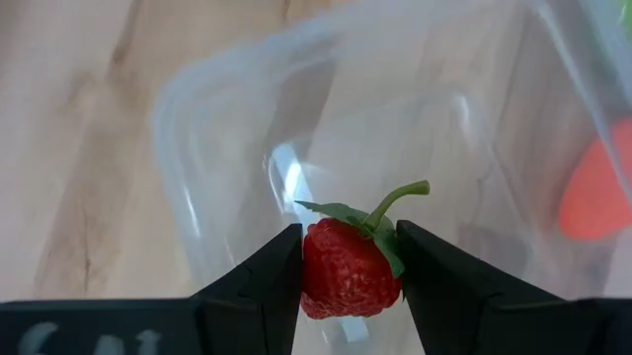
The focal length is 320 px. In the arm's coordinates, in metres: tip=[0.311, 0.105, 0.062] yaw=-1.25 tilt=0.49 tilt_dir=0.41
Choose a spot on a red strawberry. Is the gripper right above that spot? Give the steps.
Red strawberry: pixel (345, 274)
Going straight down, the gripper lands at: (348, 236)
Gap right in the image ≈ -0.002 m
Gap up in the image ≈ -0.009 m
Image right, in the arm's axes = (cos(yaw), sin(yaw)) = (cos(-1.25), sin(-1.25)) = (0.315, -0.949)
Image up, in the arm's axes = (-sin(yaw), cos(yaw)) = (0.949, 0.315)
Move = gap right × image right + gap up × image up = -0.002 × (0.315, -0.949) + (-0.009) × (0.949, 0.315) = (-0.009, -0.001) m
Goal = tip + move = (0.311, 0.105) + (-0.009, -0.001) = (0.302, 0.104) m
Distance to move = √((-0.009)² + (-0.001)²) = 0.009 m
Lined up (within 0.02 m)? 0.009 < 0.02, so yes
